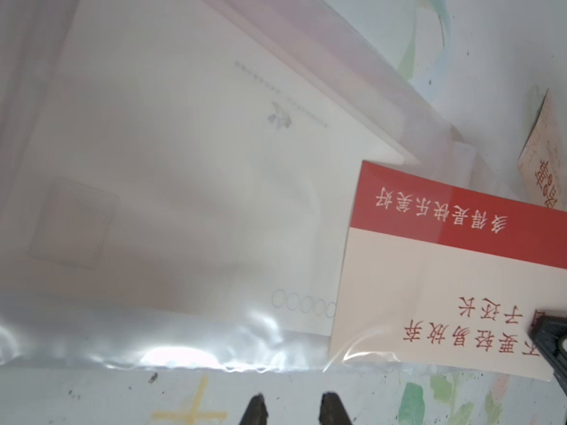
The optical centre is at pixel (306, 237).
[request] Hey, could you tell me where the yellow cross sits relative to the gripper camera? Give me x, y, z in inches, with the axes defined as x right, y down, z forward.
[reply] (-1.7, 2.8, 5.3)
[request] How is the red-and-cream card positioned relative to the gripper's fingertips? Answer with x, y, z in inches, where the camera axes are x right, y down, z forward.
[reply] (3.5, -1.4, 3.4)
